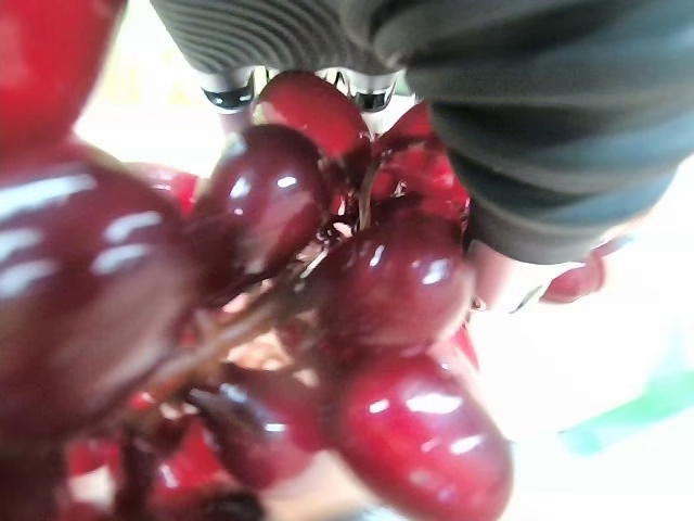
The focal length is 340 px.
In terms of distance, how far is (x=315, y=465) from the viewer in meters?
0.08

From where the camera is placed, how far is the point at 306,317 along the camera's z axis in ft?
0.29

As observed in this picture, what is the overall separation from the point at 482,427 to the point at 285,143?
0.08 meters

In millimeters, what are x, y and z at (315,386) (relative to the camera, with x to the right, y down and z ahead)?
(-10, 26, 83)

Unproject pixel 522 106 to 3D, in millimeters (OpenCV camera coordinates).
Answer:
(23, -24, 47)

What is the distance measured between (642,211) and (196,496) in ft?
0.34

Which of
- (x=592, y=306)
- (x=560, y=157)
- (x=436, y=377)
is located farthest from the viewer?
(x=592, y=306)

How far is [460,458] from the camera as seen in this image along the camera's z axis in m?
0.07

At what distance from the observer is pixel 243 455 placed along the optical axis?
3.04 inches

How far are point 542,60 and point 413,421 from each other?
2.55 inches

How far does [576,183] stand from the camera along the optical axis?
52mm

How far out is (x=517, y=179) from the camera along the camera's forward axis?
0.06 metres

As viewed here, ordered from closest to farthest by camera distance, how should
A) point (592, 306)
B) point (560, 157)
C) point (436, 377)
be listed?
point (560, 157), point (436, 377), point (592, 306)

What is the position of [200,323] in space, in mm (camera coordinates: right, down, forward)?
(-39, 11, 85)

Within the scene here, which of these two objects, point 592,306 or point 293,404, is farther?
point 592,306

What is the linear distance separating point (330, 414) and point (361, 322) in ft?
0.07

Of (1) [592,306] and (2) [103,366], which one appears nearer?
(2) [103,366]

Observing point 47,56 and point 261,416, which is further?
point 261,416

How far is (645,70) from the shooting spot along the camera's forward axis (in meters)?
0.04

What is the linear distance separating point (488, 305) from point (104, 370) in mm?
86

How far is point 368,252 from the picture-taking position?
3.10 inches

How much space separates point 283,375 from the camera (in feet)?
0.28
